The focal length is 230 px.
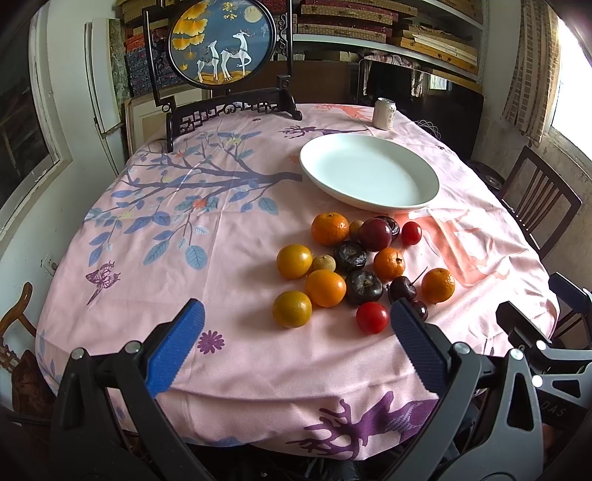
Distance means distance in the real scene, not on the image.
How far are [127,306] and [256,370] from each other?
0.17 metres

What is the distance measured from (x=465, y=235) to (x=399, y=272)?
0.18 m

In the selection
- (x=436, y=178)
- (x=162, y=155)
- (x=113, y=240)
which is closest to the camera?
(x=113, y=240)

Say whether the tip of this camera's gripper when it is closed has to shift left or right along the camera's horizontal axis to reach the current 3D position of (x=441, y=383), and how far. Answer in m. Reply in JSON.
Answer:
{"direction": "right", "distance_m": 0.051}

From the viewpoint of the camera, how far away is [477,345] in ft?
0.54

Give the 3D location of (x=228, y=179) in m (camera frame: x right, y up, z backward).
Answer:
(-0.119, 0.097, -0.380)

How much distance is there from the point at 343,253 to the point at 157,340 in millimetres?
209

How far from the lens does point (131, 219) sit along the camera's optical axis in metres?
0.31

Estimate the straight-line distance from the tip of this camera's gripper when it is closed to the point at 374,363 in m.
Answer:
0.10

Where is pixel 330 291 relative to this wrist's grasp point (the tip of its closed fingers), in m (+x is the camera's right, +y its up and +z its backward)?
(0.033, -0.019, -0.079)

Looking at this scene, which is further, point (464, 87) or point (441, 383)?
point (464, 87)

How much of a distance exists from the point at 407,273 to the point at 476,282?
0.11 meters

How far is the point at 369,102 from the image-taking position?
1.13 meters

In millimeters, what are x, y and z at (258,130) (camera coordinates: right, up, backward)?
(-96, 268, -537)

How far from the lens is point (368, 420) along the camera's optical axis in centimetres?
13.5

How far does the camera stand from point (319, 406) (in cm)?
14.4

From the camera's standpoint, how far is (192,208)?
0.33 m

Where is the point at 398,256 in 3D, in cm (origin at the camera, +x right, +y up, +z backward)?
(11.4, -2.5, -23.5)

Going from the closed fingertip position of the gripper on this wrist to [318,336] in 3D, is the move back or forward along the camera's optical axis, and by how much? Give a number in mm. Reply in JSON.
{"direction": "forward", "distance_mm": 69}

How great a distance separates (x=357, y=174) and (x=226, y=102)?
1.416 ft

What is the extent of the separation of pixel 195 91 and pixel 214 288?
1.31 m

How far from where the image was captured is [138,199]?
0.35 m

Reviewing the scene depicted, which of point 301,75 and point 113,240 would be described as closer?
point 113,240

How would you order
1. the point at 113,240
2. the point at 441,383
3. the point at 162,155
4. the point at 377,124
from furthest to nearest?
the point at 377,124
the point at 162,155
the point at 113,240
the point at 441,383

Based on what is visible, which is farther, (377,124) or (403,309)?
(377,124)

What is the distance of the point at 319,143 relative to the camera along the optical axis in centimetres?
42.5

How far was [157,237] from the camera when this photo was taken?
28.5cm
